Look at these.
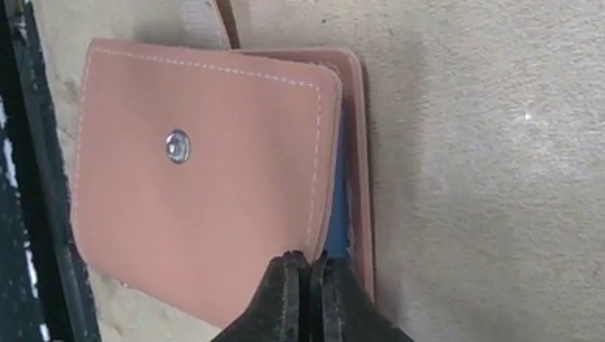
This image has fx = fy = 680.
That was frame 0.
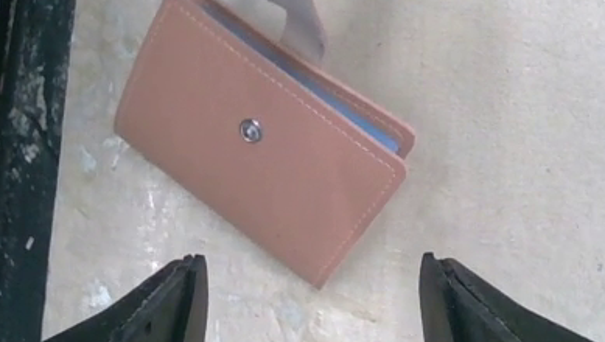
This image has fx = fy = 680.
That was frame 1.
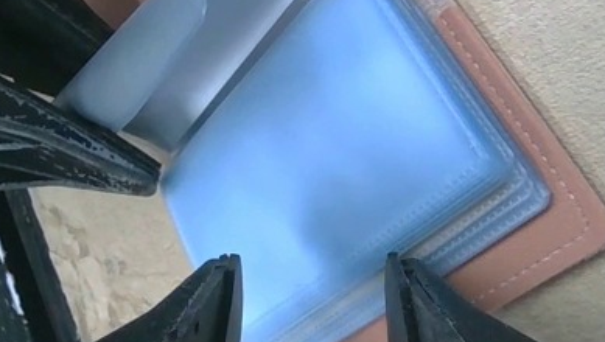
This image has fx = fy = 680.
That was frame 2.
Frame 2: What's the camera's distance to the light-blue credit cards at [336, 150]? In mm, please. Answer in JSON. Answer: {"result_mm": 153}
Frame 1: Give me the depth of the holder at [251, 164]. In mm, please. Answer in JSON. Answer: {"result_mm": 248}
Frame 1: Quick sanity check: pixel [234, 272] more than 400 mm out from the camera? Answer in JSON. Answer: {"result": false}
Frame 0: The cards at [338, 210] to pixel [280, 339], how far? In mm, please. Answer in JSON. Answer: {"result_mm": 61}
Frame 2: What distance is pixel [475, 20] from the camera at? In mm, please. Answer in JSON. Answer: {"result_mm": 144}
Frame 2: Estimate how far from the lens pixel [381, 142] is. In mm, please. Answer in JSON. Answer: {"result_mm": 146}
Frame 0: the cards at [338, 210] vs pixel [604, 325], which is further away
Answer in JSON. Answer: {"result": "cards at [338, 210]"}
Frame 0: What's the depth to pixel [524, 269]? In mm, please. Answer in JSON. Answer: {"result_mm": 141}
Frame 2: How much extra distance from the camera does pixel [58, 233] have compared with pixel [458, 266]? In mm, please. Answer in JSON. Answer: {"result_mm": 126}
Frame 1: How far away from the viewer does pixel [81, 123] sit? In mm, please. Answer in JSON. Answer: {"result_mm": 295}
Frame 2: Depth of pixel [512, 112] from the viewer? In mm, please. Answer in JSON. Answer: {"result_mm": 142}
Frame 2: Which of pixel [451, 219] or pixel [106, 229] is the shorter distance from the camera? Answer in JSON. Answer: {"result": "pixel [451, 219]"}
